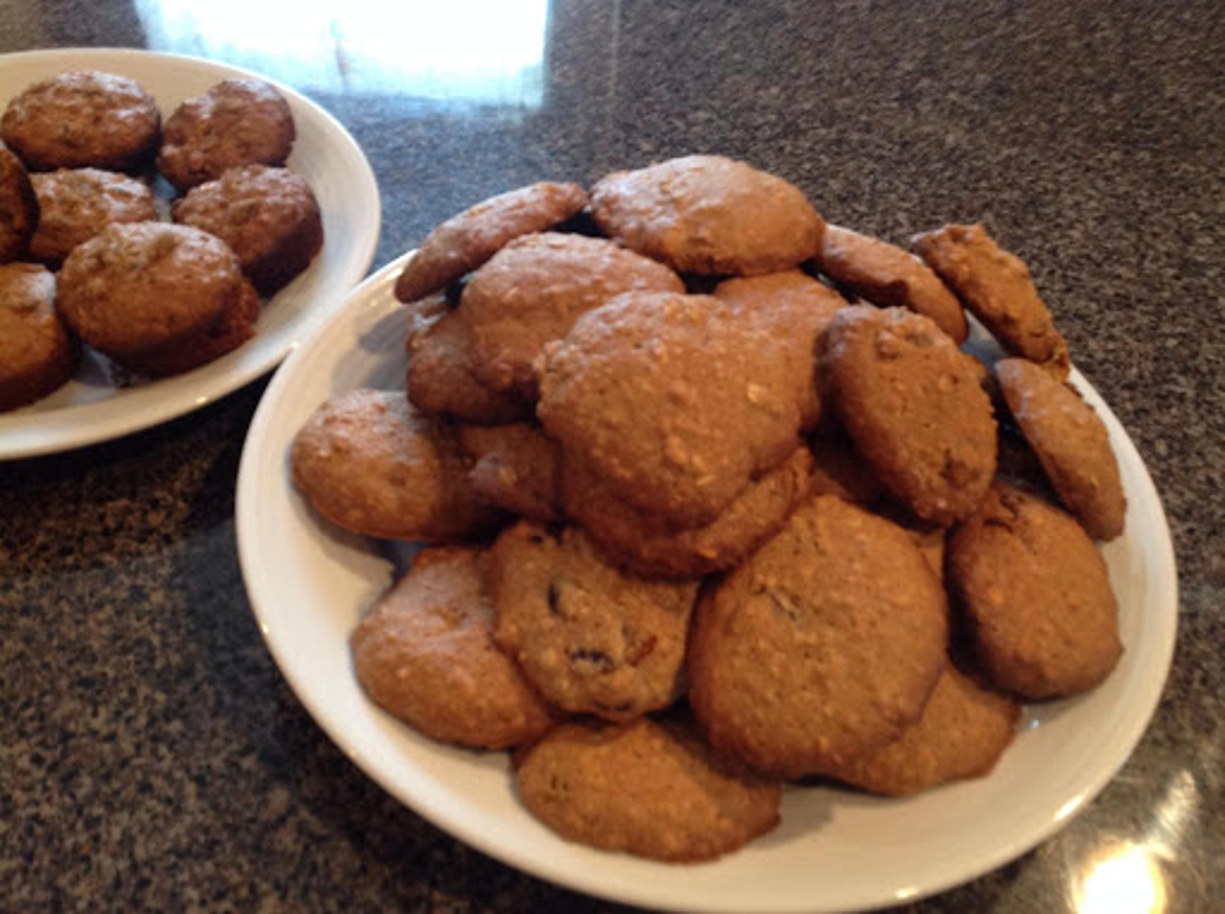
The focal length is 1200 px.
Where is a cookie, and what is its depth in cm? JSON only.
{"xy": [817, 642], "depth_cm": 30.3}
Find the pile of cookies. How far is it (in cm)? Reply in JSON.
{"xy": [716, 501], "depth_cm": 30.2}
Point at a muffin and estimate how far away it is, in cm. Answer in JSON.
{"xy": [156, 297], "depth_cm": 40.4}
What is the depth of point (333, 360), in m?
0.385
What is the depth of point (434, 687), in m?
0.307
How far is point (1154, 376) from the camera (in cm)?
47.5
